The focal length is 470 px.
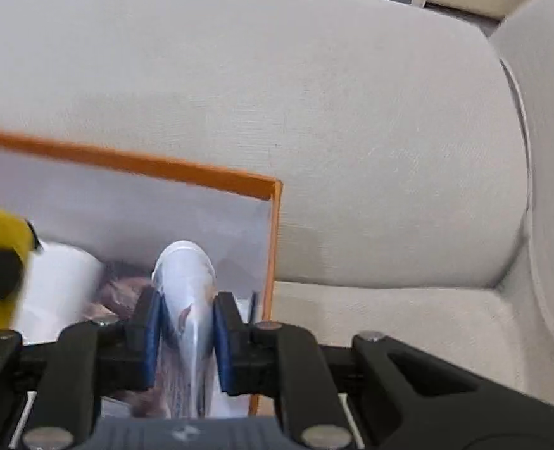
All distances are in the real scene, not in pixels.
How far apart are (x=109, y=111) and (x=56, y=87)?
52 millimetres

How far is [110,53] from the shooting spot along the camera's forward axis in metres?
0.352

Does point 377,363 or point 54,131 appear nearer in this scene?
point 377,363

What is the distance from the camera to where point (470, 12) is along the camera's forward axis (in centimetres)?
174.1

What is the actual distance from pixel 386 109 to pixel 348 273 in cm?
13.7

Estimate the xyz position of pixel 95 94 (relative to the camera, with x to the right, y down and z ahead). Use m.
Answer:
(-0.139, -0.101, 0.336)

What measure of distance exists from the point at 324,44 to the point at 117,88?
18.1 centimetres

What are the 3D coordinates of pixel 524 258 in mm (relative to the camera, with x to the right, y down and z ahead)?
(220, 32, 376)

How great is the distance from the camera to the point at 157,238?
0.241 m

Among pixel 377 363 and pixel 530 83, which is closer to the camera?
pixel 377 363

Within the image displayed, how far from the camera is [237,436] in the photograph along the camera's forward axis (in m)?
0.058

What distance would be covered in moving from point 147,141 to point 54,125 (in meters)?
0.074

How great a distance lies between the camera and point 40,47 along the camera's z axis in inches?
13.62

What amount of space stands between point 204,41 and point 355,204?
18.1cm

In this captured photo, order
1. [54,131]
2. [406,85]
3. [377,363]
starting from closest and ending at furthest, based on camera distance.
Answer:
[377,363]
[54,131]
[406,85]

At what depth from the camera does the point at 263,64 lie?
14.56 inches

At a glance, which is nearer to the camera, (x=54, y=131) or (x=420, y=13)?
(x=54, y=131)

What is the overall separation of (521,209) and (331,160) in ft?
0.608

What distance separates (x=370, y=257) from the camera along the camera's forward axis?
0.362 metres

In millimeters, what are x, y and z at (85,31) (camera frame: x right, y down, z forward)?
(-160, -167, 358)

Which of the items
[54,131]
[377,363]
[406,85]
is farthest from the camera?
[406,85]

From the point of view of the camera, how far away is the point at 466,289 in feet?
1.208

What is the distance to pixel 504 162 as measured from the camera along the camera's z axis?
0.386 m
